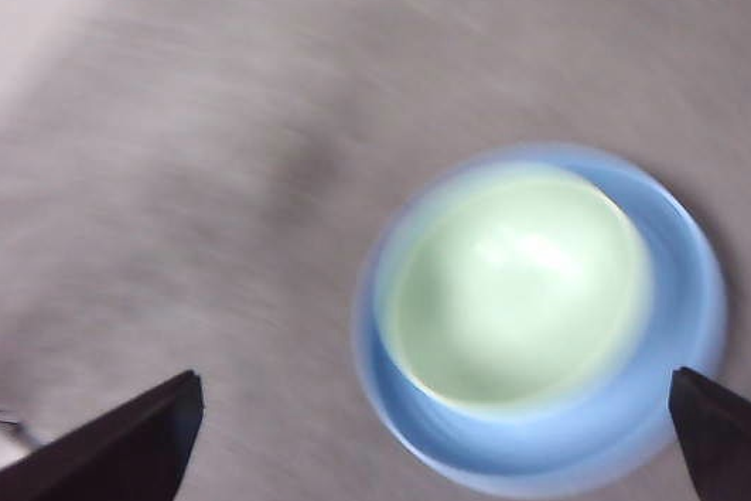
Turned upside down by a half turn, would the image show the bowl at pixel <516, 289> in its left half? yes
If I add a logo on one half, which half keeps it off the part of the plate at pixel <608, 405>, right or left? left
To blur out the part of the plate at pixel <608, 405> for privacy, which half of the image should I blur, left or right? right
